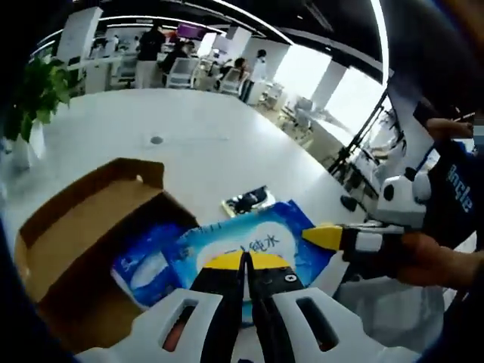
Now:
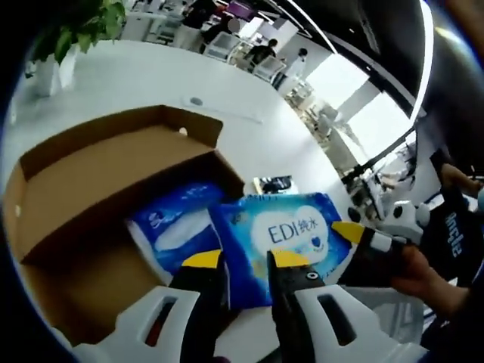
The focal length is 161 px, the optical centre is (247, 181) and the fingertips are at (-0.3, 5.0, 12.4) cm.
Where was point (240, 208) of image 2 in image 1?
[185, 244]
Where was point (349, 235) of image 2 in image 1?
[324, 242]
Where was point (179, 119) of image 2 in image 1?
[133, 168]
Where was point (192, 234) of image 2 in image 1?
[161, 268]
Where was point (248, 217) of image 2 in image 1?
[194, 251]
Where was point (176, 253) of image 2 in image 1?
[148, 288]
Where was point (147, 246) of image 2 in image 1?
[125, 286]
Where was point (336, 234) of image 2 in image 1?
[309, 243]
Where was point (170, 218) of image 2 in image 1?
[136, 261]
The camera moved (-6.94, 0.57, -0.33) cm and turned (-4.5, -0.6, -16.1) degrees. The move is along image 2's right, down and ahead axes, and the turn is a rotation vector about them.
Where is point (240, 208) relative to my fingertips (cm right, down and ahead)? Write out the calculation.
Match in image 1: (185, 244)
Lens distortion: too large to triangulate
Estimated depth ~ 14.2 cm
Right of the camera = (x - centre x) * depth / focal length = (240 - 247) * 14.2 / 161 = -0.6 cm
Down from the camera = (y - centre y) * depth / focal length = (208 - 181) * 14.2 / 161 = 2.4 cm
From the fingertips = (right, down, depth) - fingertips = (-0.6, 2.4, 14.2) - (-0.3, 5.0, 12.4) = (-0.3, -2.6, 1.8) cm
Between the fingers? no
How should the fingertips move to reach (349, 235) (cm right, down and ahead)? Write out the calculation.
Match in image 1: (324, 242)
Lens distortion: too large to triangulate
Estimated depth ~ 17.6 cm
Right of the camera ~ 13.7 cm
Down from the camera ~ 7.4 cm
From the fingertips = (right, down, depth) - fingertips = (13.7, 7.4, 17.6) - (-0.3, 5.0, 12.4) = (14.0, 2.4, 5.2) cm
Between the fingers? no
